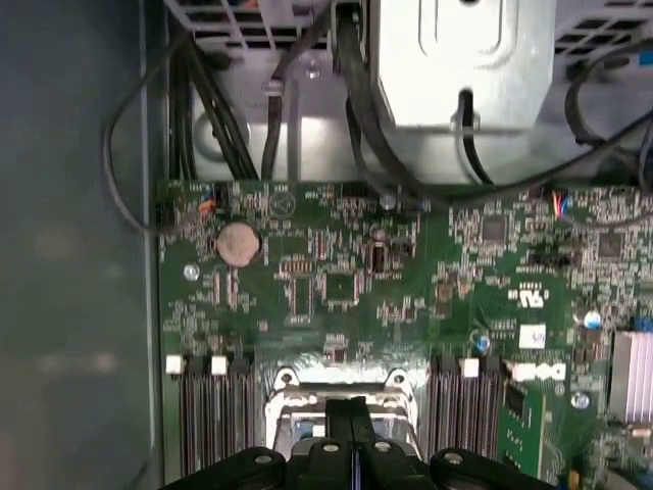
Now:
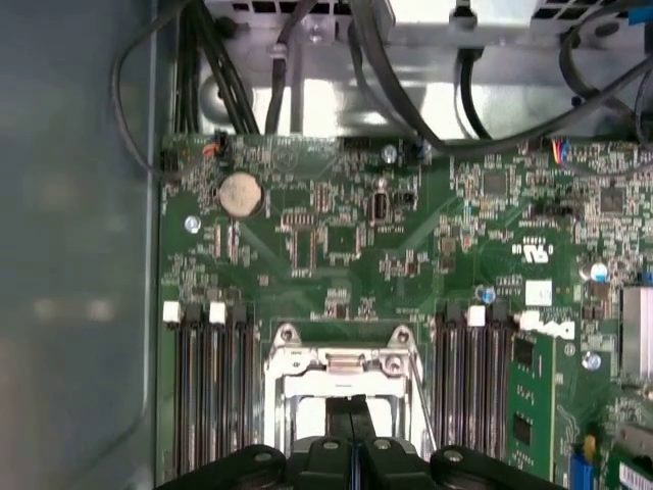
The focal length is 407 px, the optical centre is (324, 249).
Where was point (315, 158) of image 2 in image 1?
[313, 205]
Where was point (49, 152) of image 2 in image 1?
[45, 253]
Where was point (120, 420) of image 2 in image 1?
[130, 470]
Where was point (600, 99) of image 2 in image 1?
[604, 151]
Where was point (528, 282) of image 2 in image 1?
[522, 326]
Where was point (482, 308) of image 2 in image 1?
[476, 361]
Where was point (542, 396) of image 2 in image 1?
[530, 445]
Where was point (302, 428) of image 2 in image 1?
hidden
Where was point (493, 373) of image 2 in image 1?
[485, 414]
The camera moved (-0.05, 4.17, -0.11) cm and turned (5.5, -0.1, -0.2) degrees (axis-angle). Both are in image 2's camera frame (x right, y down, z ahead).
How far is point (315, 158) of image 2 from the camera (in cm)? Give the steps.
Match in image 1: (313, 205)
Lens distortion: small
Without the rotation = (313, 205) rotated by (-5.5, 0.1, 0.2) degrees = (314, 244)
Disparity in y = 244 - 158 = 86 px
Pixels from centre = 244 - 249 = -5 px
Depth = (focal length * move down - pixels from centre * move ahead) / disparity = (407 * 4.17 - (-5) * (-0.11)) / 86 = (1697.19 - 0.55) / 86 = 1696.64 / 86 = 19.7 cm
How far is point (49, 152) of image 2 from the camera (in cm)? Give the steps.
Match in image 1: (45, 253)
Lens distortion: small
Without the rotation = (45, 253) rotated by (-5.5, 0.1, 0.2) degrees = (44, 291)
Disparity in y = 291 - 152 = 139 px
Pixels from centre = 291 - 249 = 42 px
Depth = (focal length * move down - pixels from centre * move ahead) / disparity = (407 * 4.17 - 42 * (-0.11)) / 139 = (1697.19 - (-4.62)) / 139 = 1701.81 / 139 = 12.2 cm
